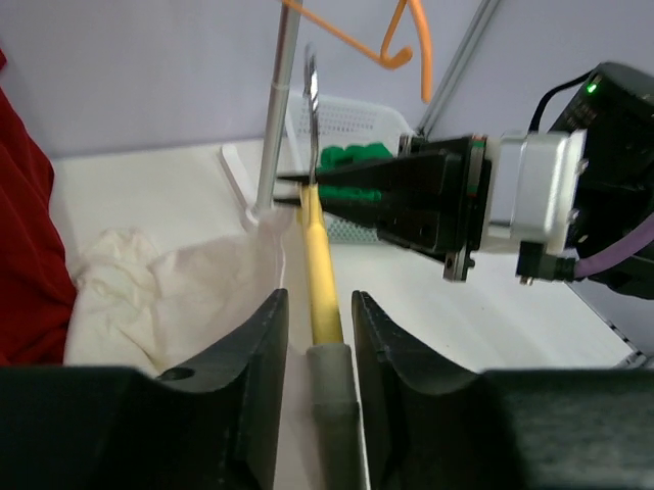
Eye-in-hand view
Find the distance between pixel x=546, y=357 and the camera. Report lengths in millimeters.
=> 653 mm
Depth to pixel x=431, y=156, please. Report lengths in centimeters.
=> 20.8 cm
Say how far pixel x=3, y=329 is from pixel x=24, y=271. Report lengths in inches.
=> 2.2 in
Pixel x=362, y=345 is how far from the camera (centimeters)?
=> 11.0 cm
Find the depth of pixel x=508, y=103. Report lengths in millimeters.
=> 890 mm
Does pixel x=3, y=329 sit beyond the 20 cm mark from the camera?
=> Yep
